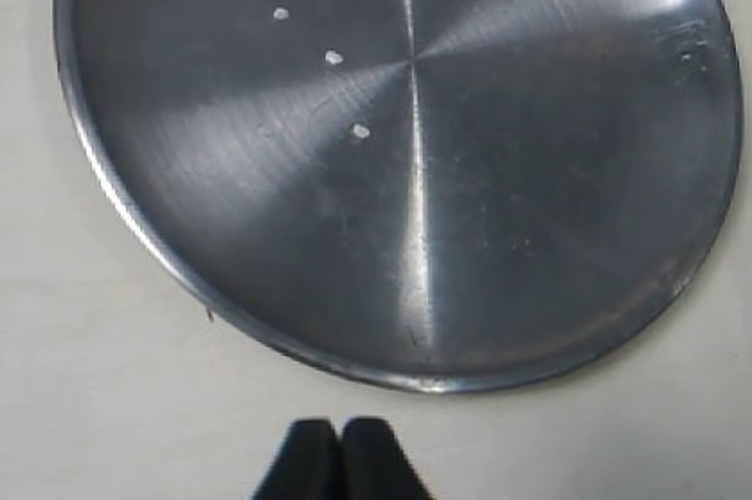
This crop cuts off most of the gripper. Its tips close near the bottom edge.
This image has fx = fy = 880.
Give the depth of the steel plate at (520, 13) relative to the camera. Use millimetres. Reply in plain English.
About 274 millimeters from the camera.
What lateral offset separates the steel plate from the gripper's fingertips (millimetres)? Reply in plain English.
Roughly 58 millimeters right.
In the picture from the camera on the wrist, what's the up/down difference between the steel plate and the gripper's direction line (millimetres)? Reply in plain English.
Should be 44 millimeters up.
